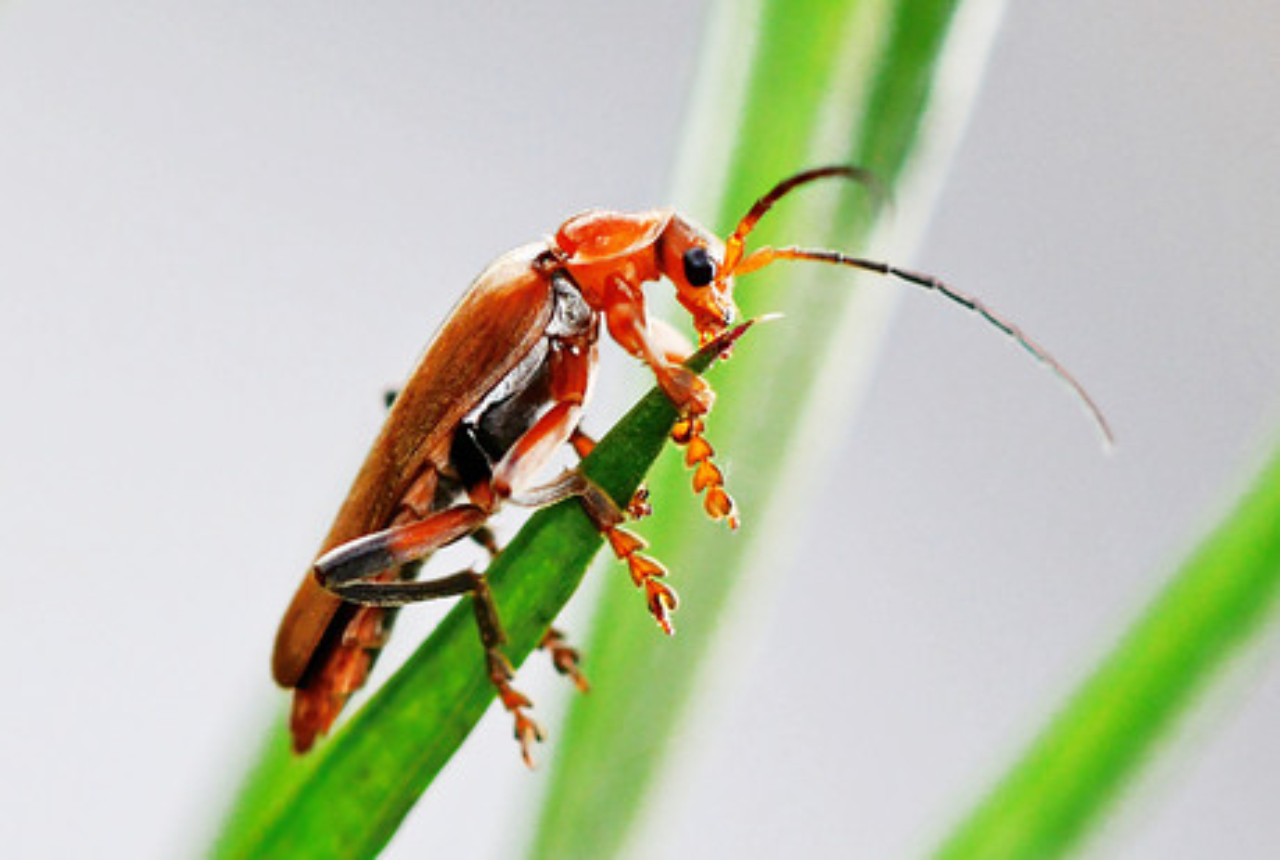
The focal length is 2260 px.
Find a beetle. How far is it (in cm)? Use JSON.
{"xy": [532, 416], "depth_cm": 4.3}
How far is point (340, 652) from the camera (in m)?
0.04
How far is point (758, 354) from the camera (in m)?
0.03
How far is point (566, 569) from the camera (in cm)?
2.8
